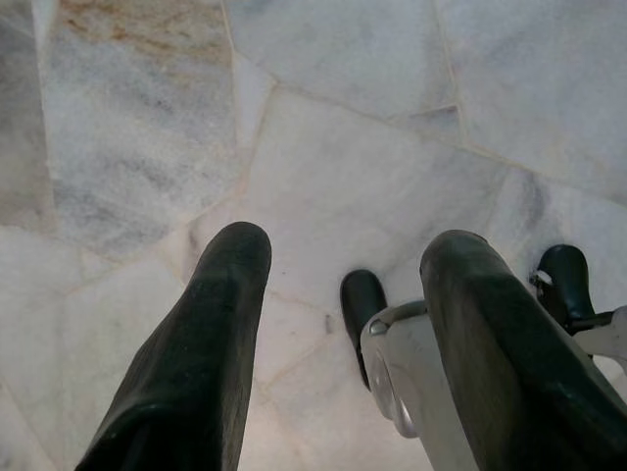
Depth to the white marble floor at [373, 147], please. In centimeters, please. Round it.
63 centimeters
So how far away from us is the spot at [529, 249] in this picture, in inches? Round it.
25 inches
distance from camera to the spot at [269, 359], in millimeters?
655 millimeters
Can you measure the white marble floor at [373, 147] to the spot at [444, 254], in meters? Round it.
0.56 meters
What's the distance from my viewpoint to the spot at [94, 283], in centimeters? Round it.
66 centimeters
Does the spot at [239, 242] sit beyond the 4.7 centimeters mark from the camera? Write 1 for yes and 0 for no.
1
